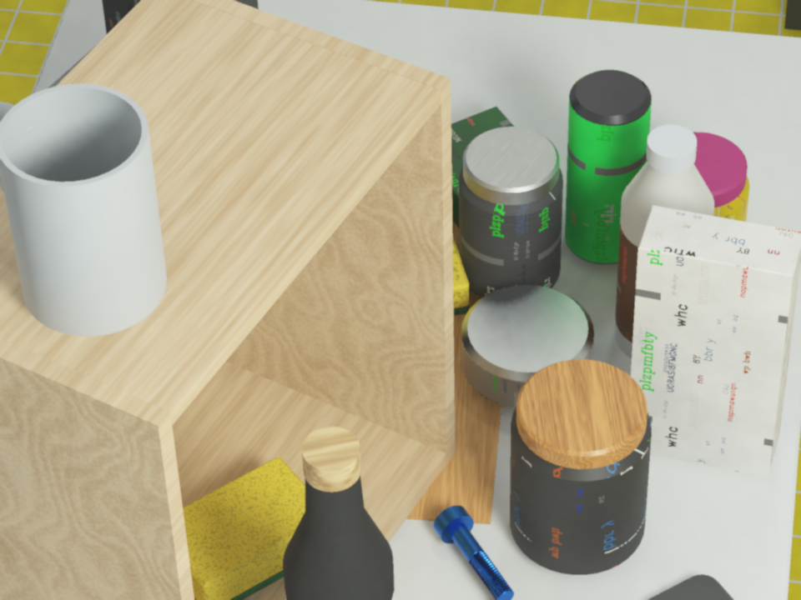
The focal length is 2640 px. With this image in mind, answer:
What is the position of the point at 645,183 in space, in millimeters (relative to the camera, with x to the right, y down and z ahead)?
(150, -71, 1619)

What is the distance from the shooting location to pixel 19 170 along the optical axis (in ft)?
4.07

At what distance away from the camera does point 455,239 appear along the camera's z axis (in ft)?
5.88

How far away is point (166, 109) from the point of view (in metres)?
1.42

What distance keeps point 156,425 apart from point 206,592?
299 millimetres

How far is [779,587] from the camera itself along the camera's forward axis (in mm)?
1581

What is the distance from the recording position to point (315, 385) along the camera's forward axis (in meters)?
1.67

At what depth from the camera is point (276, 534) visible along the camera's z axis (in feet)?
5.12

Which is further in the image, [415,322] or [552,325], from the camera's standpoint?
[552,325]

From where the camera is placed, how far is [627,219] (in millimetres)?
1634

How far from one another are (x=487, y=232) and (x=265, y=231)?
0.37 m

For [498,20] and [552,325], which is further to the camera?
[498,20]

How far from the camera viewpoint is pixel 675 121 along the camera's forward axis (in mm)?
1872

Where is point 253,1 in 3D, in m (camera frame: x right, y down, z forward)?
(-0.097, -0.196, 1.729)

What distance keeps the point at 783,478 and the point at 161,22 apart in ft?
1.60

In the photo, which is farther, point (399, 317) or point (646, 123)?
point (646, 123)

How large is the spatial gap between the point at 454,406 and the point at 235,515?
15.5cm
